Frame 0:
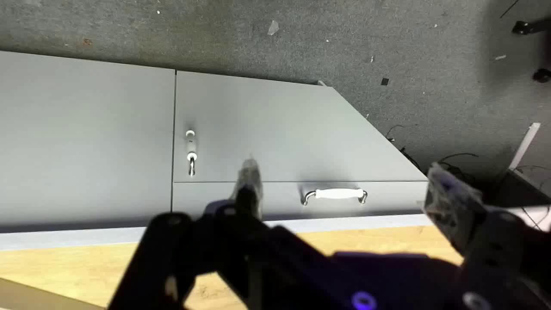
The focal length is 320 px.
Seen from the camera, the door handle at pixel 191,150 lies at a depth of 0.571 m.
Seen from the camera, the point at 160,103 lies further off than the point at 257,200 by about 0.570 m.
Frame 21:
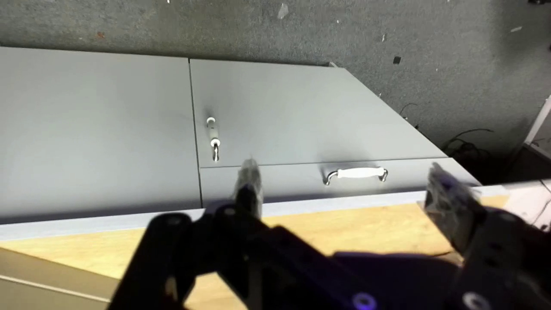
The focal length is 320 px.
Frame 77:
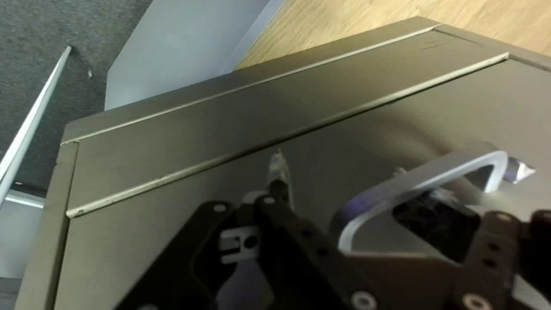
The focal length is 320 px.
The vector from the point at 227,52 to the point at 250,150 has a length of 0.149 m.
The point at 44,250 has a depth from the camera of 0.169 m.
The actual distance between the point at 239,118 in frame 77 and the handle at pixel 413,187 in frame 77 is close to 0.147 m.
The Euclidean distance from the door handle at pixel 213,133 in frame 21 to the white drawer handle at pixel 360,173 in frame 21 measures 0.278 m.
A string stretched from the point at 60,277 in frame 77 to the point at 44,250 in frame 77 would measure 0.023 m.
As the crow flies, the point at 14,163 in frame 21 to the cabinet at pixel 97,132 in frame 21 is 0.127 m.
